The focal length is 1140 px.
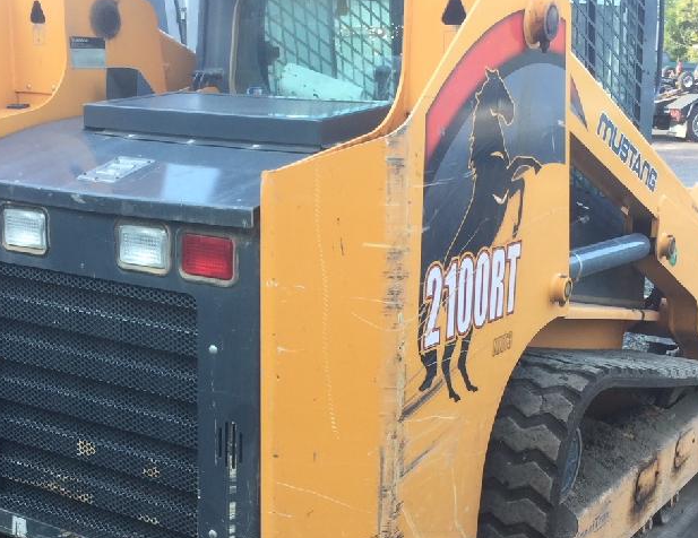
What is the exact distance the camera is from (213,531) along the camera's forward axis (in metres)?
2.49

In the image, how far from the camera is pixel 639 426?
369 centimetres

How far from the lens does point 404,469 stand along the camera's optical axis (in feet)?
7.56

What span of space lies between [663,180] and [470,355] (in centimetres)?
146

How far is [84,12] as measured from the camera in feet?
10.7

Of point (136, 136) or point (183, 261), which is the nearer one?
point (183, 261)

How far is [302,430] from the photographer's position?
231cm

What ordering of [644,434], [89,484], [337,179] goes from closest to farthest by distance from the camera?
[337,179] → [89,484] → [644,434]

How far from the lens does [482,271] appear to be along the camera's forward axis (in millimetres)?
2505

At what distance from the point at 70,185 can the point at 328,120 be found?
2.00 ft

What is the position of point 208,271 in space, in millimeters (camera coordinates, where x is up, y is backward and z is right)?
(-6, -2383, -294)

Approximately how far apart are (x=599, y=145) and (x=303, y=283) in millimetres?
1215

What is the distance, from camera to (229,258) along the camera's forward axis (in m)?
2.35

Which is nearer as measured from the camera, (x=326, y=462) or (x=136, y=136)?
(x=326, y=462)

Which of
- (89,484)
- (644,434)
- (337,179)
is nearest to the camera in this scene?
(337,179)

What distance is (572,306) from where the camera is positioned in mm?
3247

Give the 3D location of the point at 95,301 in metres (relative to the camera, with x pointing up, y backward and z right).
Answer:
(-0.07, -2.59, -0.58)

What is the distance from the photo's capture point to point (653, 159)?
355 centimetres

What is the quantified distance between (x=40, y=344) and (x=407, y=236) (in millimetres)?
1015

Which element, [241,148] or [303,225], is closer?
[303,225]

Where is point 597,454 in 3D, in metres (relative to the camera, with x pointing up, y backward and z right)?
(-0.56, -3.43, 0.75)

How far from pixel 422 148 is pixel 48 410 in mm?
1155

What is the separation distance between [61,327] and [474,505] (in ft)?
3.45
